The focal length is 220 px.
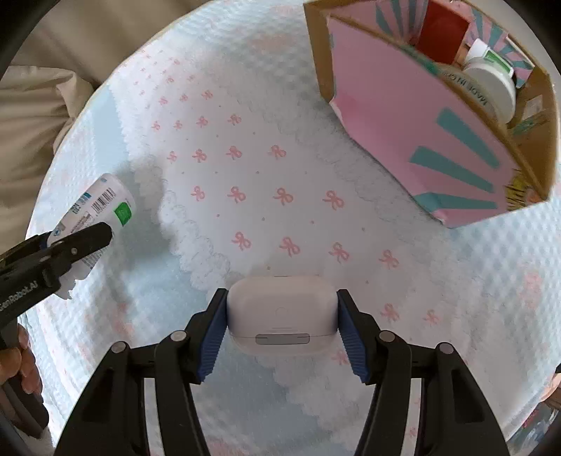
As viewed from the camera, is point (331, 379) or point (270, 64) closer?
point (331, 379)

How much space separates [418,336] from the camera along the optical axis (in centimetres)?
12.5

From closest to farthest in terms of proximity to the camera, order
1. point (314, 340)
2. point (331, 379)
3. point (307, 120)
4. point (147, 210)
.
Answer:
1. point (314, 340)
2. point (331, 379)
3. point (307, 120)
4. point (147, 210)

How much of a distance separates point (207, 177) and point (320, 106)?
0.120 m

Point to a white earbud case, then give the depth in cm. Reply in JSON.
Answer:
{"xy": [281, 311], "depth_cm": 9.7}

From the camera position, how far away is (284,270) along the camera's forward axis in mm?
151

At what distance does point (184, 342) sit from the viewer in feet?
0.226

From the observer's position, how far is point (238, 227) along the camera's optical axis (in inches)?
6.46

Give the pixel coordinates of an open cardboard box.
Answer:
[456, 140]

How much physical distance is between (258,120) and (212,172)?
6.4cm

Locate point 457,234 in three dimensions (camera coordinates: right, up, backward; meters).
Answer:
(0.142, 0.004, -0.128)

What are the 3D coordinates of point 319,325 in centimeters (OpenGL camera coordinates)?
(1.9, -4.1, -9.6)

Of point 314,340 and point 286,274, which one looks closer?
point 314,340

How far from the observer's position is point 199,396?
0.151m

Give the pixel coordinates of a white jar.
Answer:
(491, 86)

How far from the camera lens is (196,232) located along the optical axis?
0.171m

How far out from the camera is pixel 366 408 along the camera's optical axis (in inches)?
4.83

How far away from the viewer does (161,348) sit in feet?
0.205

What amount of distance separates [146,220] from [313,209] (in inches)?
6.42

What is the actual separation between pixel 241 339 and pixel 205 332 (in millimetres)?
26
